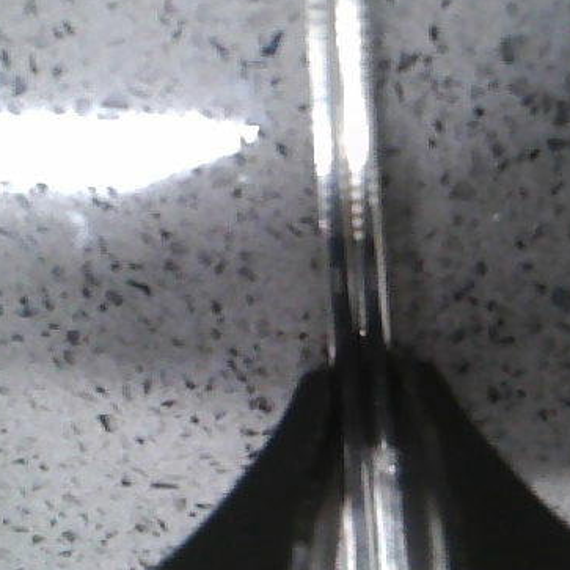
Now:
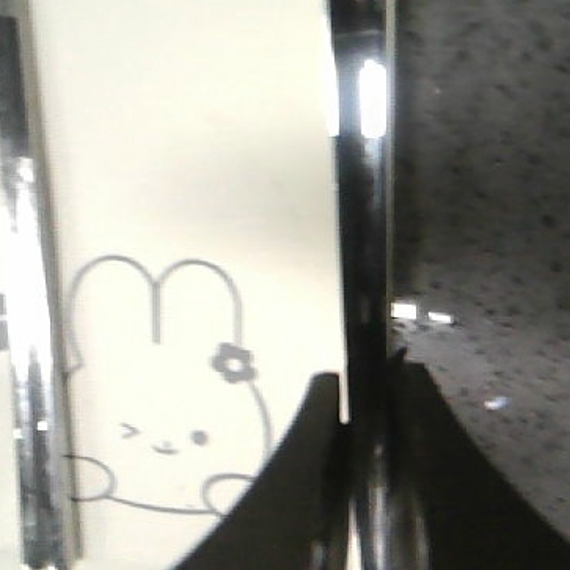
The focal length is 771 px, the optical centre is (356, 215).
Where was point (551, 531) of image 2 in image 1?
on the gripper
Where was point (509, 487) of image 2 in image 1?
on the gripper
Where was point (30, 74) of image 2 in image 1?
out of view
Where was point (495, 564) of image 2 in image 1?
on the gripper
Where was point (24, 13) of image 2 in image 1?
out of view
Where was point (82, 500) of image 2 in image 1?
out of view
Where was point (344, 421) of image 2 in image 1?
on the gripper
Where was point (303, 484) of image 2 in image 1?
on the gripper
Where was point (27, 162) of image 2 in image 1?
out of view
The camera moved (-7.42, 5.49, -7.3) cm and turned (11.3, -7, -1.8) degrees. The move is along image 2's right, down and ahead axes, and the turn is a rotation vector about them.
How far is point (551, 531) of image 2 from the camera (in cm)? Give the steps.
In image 1: it moves with the camera, so can't triangulate
Depth by eye ~ 7.1 cm
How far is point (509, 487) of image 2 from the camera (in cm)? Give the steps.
In image 1: it moves with the camera, so can't triangulate
Depth by eye ~ 8.0 cm
